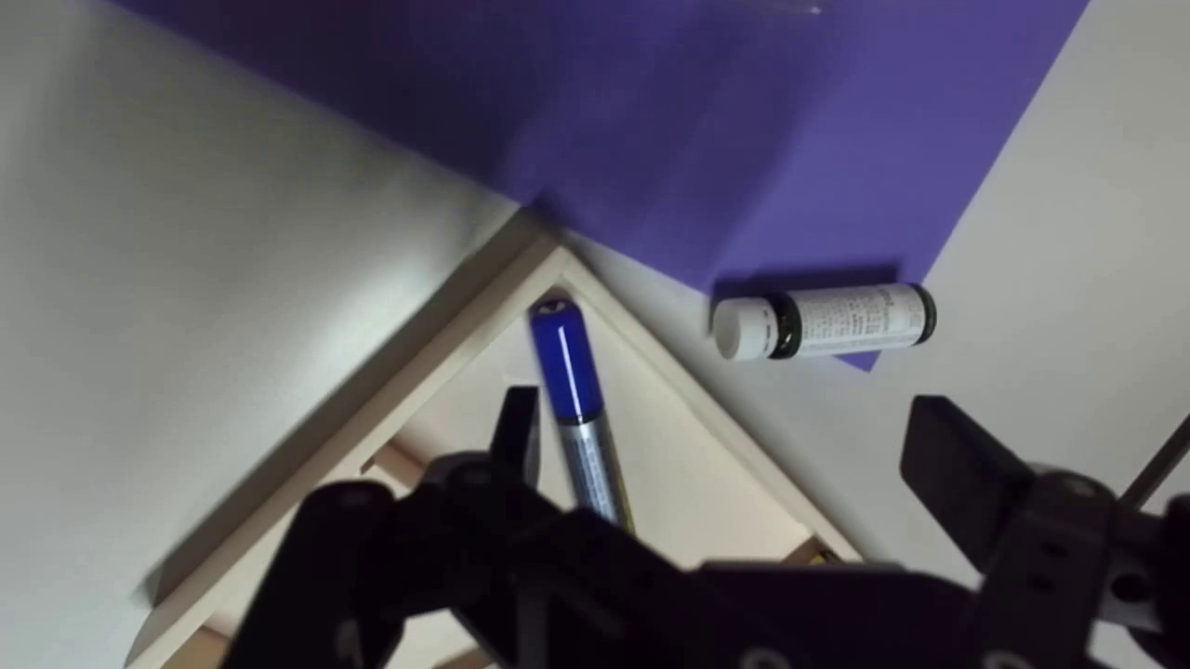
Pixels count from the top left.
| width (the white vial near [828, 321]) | 2.4 cm. |
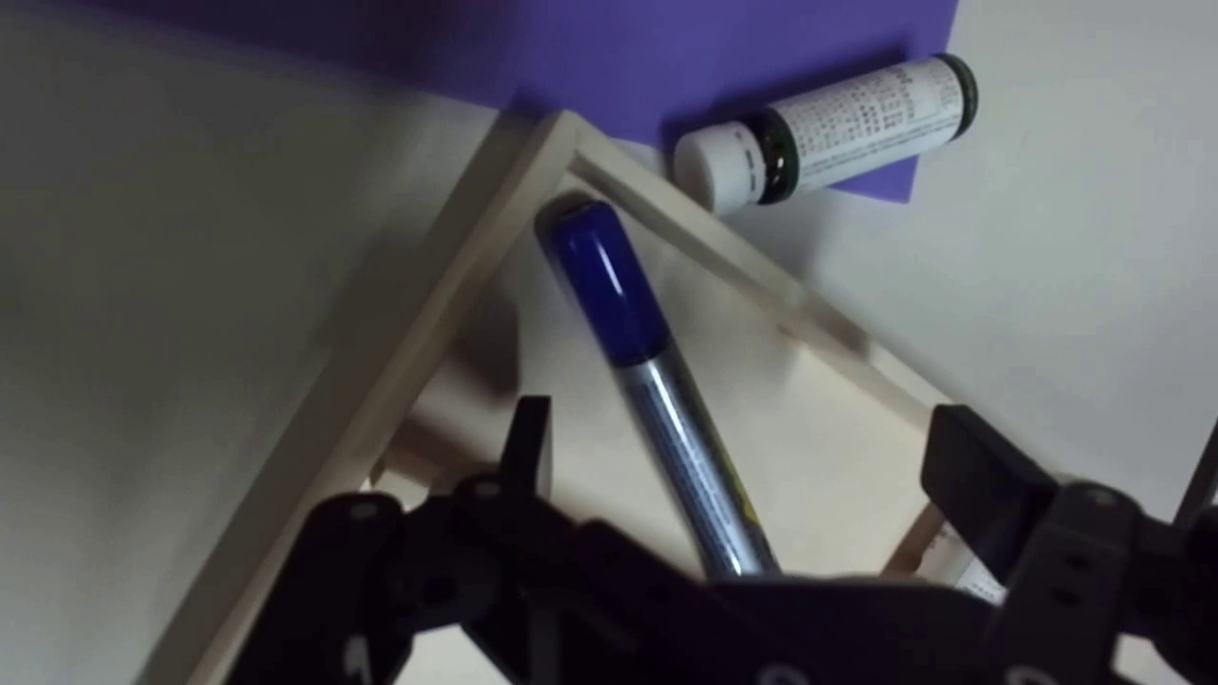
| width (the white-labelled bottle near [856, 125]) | 2.3 cm. |
